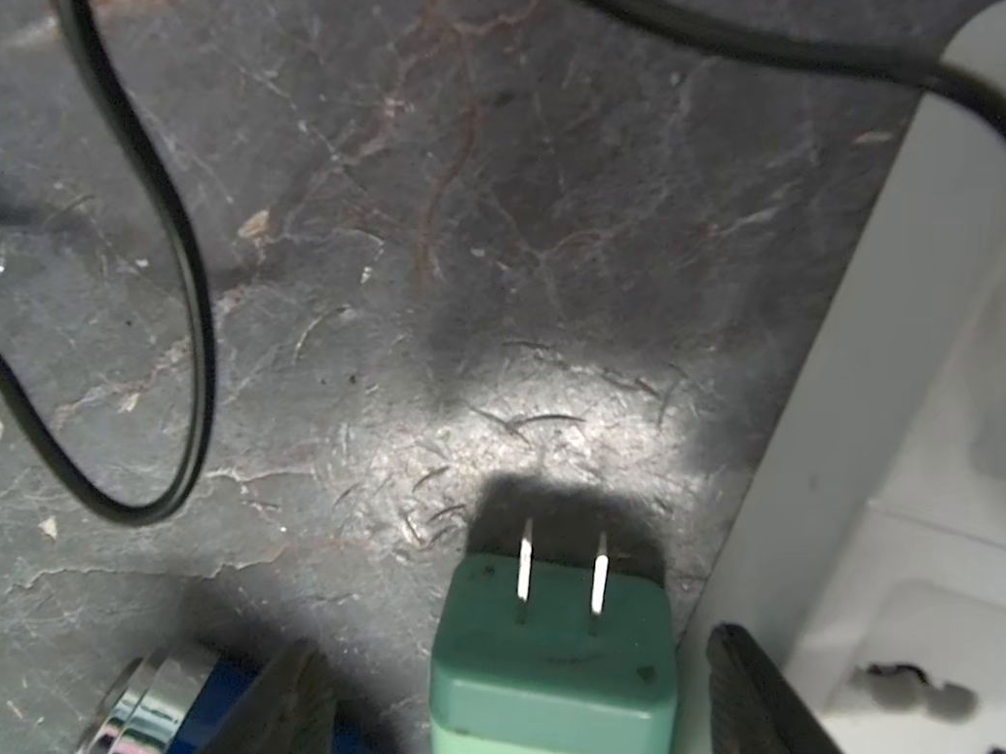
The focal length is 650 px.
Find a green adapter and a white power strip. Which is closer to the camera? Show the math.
Green adapter: pixel (550, 655), depth ~ 11.0 cm
White power strip: pixel (927, 574), depth ~ 8.2 cm
Comparison: 8.2 < 11.0
Answer: white power strip
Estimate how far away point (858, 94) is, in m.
0.093
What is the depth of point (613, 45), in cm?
9.6
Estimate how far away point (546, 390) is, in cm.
11.8
